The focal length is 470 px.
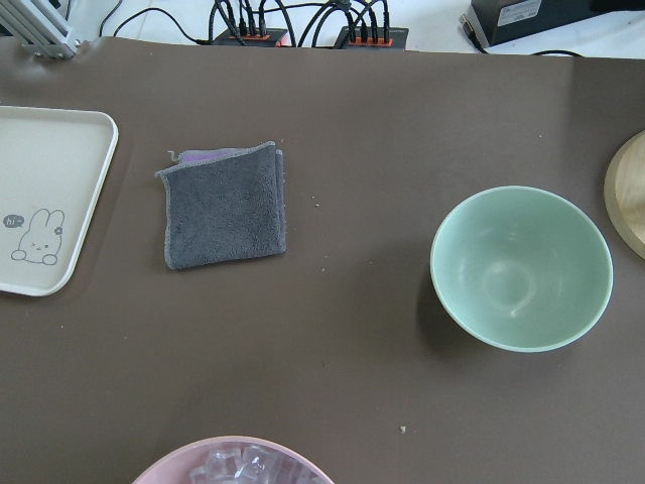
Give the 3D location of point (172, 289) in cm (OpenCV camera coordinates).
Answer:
(-15.2, 5.0, 47.1)

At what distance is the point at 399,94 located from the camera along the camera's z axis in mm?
498

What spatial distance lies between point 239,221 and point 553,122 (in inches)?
12.84

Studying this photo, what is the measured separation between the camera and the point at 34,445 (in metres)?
0.444

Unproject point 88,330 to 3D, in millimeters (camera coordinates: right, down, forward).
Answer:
(-239, 91, 473)

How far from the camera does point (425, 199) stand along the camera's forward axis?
45.5 centimetres

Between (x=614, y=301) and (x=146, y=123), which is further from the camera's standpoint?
(x=146, y=123)

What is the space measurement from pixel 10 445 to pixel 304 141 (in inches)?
16.48

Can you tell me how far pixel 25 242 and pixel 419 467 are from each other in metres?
0.470

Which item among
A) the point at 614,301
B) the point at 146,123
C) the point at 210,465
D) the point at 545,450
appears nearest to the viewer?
the point at 210,465

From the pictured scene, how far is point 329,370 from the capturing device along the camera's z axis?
419 millimetres

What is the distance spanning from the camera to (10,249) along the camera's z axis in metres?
0.519

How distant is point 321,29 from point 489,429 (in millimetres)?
533

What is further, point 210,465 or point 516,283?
point 516,283

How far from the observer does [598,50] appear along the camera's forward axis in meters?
0.583

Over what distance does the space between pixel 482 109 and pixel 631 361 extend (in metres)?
0.267

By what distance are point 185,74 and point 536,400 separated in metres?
0.505

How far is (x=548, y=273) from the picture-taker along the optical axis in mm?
395

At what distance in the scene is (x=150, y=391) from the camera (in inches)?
17.38

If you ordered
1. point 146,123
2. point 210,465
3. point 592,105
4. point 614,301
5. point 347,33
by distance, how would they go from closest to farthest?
point 210,465 < point 614,301 < point 592,105 < point 146,123 < point 347,33

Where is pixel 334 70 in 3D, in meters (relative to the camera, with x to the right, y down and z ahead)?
(0.012, -0.191, 0.522)

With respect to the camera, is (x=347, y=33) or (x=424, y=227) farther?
(x=347, y=33)

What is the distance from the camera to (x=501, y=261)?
1.347 feet
